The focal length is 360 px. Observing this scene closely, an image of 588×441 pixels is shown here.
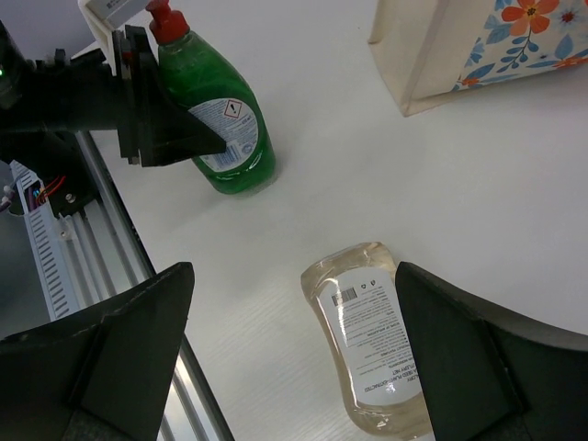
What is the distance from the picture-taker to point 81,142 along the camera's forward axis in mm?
578

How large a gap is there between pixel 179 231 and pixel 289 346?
8.04 inches

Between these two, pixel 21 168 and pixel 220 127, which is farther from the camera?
pixel 21 168

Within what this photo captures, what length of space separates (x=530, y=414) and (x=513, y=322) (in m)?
0.023

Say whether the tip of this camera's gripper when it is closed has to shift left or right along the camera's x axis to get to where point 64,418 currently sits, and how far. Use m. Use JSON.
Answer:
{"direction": "left", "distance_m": 0.043}

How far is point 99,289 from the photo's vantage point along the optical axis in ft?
1.454

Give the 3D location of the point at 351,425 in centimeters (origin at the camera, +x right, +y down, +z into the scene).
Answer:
(4.7, 17.7, 31.4)

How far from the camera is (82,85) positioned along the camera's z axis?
28.0 centimetres

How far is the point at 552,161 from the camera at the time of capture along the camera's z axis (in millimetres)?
373

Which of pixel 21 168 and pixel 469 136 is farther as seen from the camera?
pixel 21 168

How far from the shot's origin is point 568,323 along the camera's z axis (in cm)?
30.7

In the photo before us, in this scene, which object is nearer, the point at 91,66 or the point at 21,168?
the point at 91,66

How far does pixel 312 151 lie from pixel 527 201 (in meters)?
0.245

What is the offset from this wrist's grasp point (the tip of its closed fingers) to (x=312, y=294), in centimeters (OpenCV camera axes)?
(1.6, 4.5, 18.3)

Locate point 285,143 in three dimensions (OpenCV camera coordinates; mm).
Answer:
(-16, -106, 473)

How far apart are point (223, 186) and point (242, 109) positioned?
0.096m

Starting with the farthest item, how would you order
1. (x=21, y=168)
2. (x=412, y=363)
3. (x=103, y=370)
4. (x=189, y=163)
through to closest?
(x=21, y=168) > (x=189, y=163) > (x=412, y=363) > (x=103, y=370)

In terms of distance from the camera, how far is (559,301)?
0.316m

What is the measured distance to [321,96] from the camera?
49.5 centimetres

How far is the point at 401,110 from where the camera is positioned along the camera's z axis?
44.8cm

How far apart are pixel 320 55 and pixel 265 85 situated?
9.2 cm

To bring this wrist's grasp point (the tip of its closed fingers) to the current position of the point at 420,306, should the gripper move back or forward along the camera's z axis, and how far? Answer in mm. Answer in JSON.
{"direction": "back", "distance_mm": 27}

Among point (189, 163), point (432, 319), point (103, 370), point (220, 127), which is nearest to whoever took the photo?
point (103, 370)

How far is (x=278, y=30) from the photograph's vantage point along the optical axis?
1.910 ft

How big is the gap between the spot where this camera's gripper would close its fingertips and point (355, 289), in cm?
18.1

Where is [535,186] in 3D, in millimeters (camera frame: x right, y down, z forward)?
(244, -40, 367)

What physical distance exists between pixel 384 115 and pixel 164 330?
407mm
